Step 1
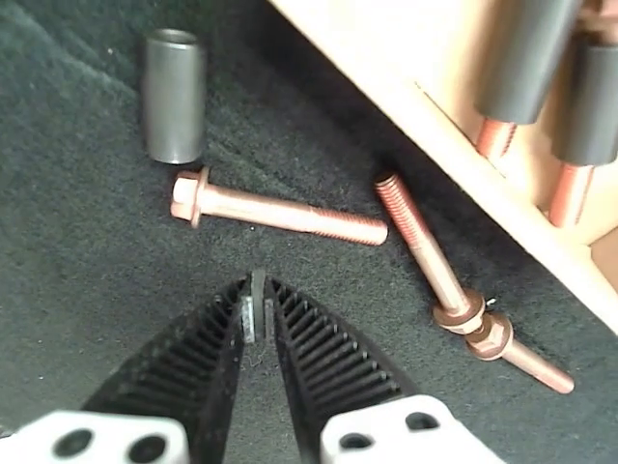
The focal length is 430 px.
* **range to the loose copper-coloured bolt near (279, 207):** 143 mm
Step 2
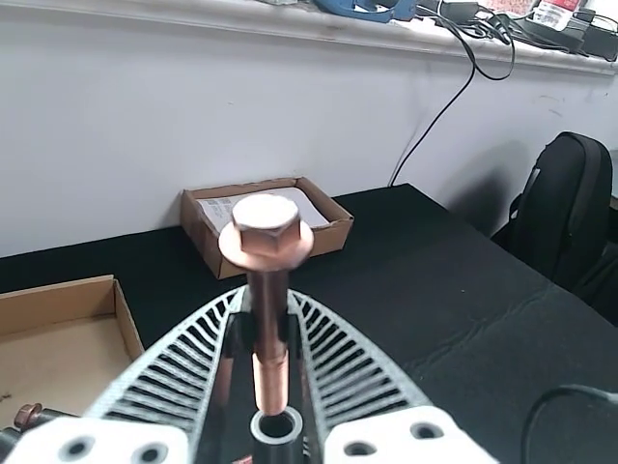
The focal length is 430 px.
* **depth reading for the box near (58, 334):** 382 mm
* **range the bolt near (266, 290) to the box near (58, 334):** 351 mm
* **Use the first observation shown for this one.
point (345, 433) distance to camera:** 74 mm
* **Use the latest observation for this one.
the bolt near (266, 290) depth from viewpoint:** 110 mm
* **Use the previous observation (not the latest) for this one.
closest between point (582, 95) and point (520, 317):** point (582, 95)
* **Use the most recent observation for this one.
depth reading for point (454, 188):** 960 mm
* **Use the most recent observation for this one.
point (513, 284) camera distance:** 623 mm
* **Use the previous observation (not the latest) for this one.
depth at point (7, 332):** 194 mm
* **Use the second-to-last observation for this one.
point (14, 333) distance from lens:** 194 mm
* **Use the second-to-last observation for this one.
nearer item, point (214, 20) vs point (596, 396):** point (214, 20)
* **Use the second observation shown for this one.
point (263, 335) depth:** 121 mm
